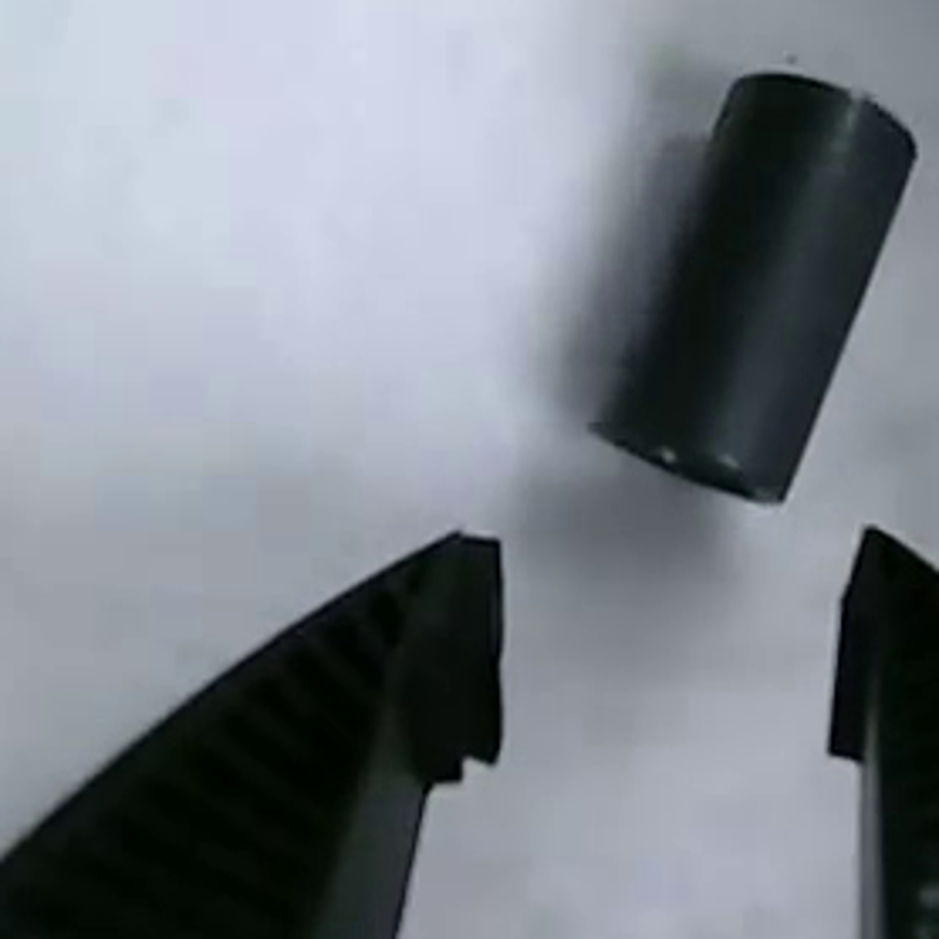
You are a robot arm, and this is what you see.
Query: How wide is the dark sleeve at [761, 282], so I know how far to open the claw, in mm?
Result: 19 millimetres.
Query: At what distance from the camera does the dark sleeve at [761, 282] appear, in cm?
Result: 14.8 centimetres.
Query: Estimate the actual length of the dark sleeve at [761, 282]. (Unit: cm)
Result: 4.1 centimetres.
